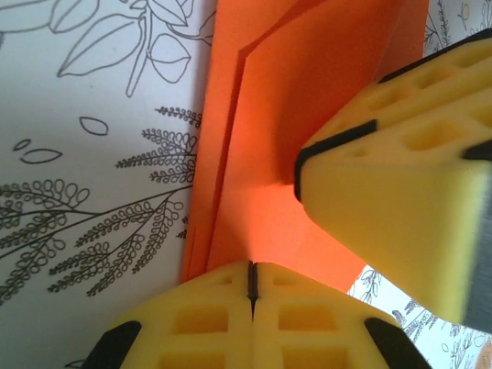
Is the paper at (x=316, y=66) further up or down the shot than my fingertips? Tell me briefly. The paper at (x=316, y=66) is further up in the shot.
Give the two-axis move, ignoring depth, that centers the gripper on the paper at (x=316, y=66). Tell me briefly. You'd go 1.7 cm right and 5.0 cm up.
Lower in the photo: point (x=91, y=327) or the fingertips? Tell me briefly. In the photo, point (x=91, y=327) appears lower than the fingertips.
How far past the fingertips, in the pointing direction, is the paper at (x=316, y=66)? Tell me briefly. The paper at (x=316, y=66): 2.6 cm.
